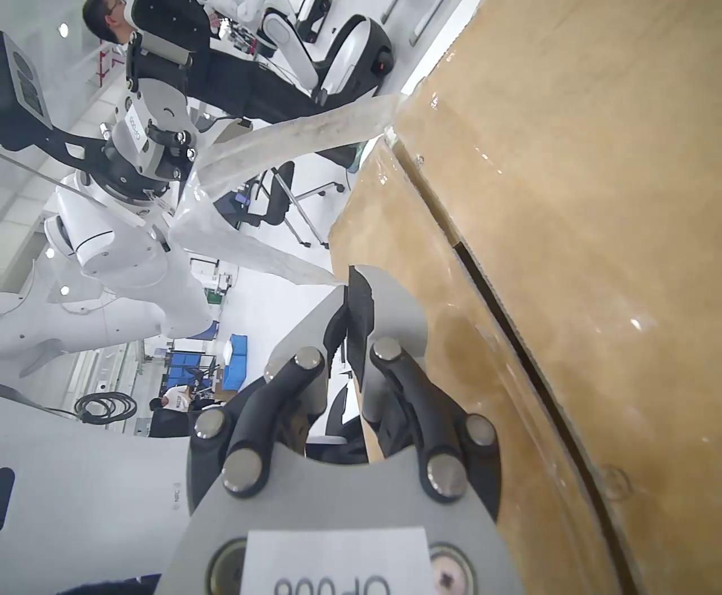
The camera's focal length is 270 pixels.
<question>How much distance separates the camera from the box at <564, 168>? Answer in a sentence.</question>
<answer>It's 9.4 centimeters away.</answer>
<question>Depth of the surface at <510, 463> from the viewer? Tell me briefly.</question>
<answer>About 9.4 centimeters.</answer>
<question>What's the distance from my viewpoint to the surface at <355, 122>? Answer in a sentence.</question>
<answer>The surface at <355, 122> sits about 19.3 centimeters away.</answer>
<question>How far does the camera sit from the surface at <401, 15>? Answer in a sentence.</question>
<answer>That's 181.9 centimeters.</answer>
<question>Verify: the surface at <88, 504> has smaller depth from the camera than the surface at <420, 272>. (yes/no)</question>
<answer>No</answer>
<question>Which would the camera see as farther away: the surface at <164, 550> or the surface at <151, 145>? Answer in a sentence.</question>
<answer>The surface at <164, 550> is farther.</answer>
